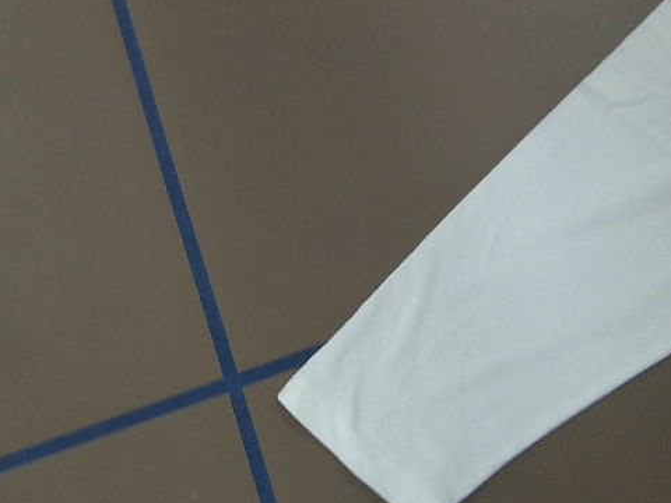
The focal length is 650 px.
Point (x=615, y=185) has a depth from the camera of 17.4 inches.
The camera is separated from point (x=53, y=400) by 17.2 inches.
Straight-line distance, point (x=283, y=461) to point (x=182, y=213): 7.2 inches.
